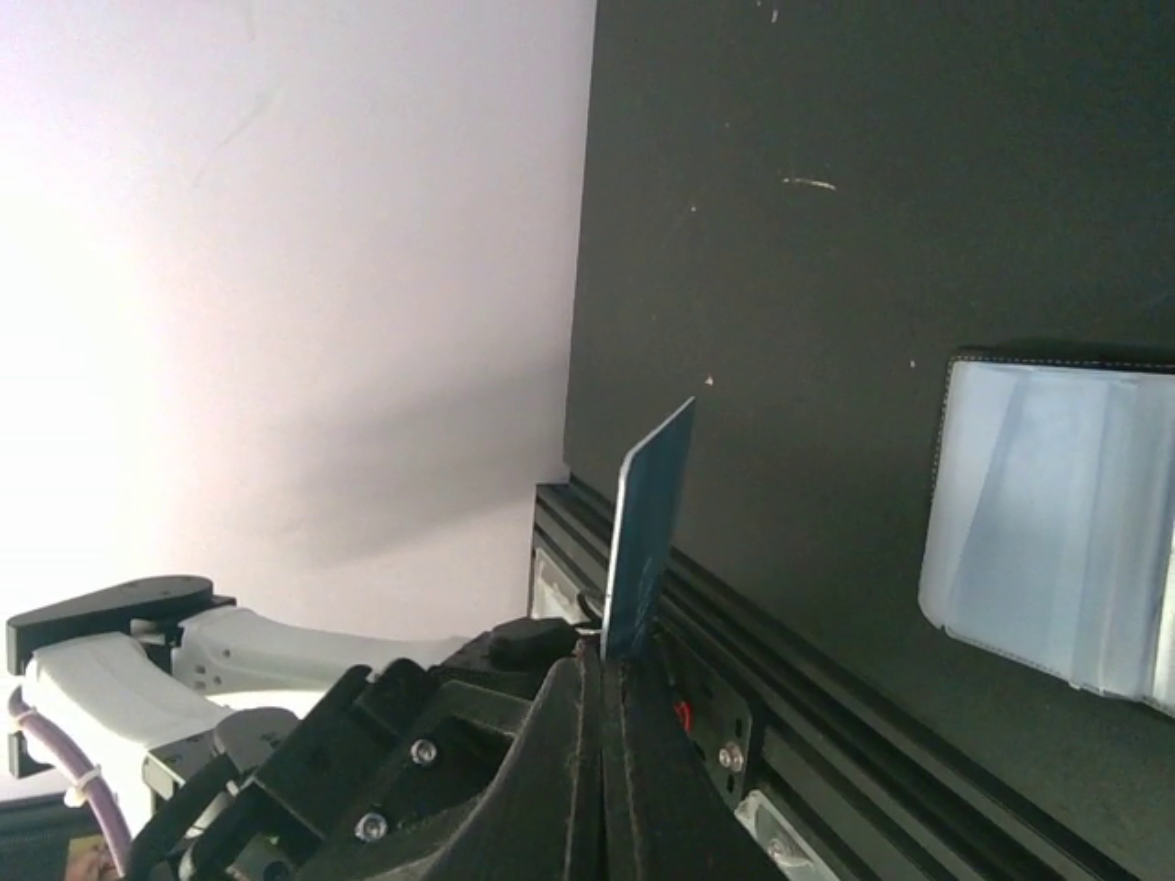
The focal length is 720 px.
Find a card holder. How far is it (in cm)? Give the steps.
Location: (1047, 564)
Endpoints: (1046, 670), (1060, 360)
Apparent size = sqrt((1060 - 1046)^2 + (670 - 360)^2) = 310 px
Physical size: about 9.8 cm
Distance from the camera = focal length * physical size / apparent size = 720 * 9.8 / 310 = 22.8 cm
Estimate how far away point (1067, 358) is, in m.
0.233
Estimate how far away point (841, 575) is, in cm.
33.3
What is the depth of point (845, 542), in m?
0.331
